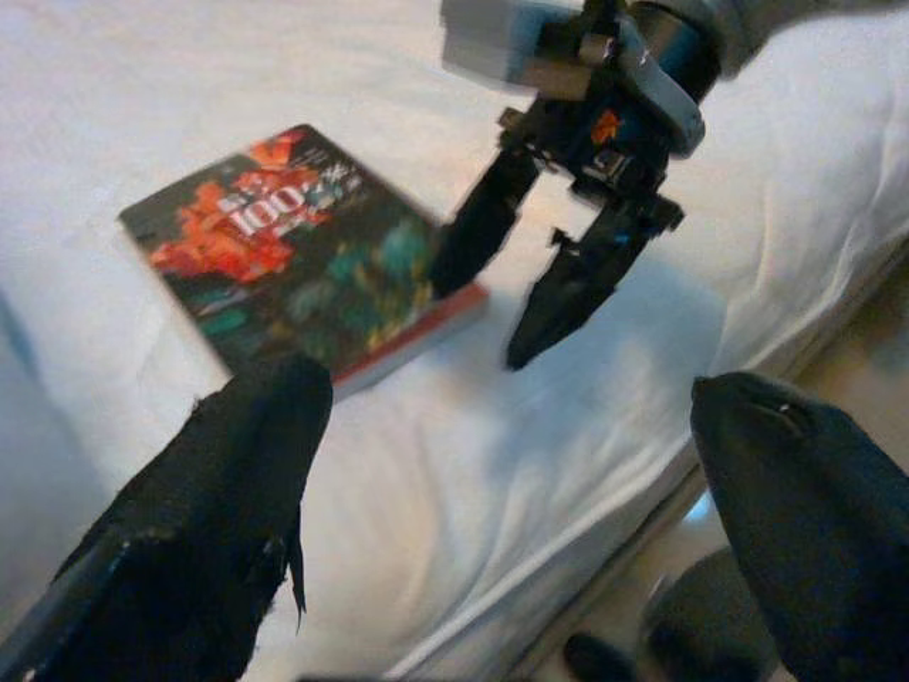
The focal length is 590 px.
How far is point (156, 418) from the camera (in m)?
0.286
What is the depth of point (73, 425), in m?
0.282
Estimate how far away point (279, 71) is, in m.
0.509
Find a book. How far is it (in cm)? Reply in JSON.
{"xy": [298, 257], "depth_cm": 34.3}
